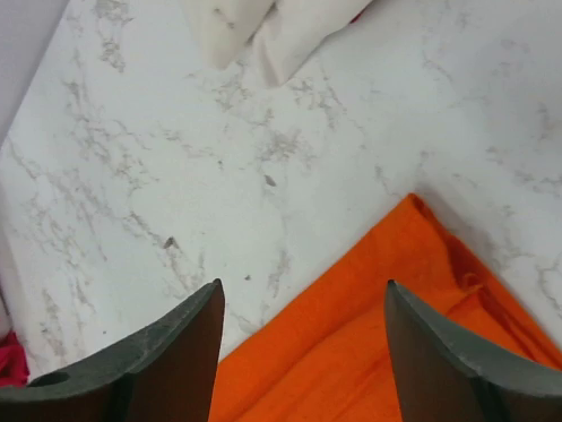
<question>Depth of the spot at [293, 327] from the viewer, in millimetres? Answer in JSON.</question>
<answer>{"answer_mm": 320}</answer>
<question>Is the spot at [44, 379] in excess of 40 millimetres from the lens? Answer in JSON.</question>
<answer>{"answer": true}</answer>
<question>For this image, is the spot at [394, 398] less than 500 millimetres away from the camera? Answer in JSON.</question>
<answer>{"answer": true}</answer>
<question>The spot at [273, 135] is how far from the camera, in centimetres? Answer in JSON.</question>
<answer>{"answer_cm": 33.8}</answer>
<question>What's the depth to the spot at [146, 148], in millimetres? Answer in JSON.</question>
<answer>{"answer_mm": 438}</answer>
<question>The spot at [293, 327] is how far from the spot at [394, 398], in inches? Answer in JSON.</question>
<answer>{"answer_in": 3.4}</answer>
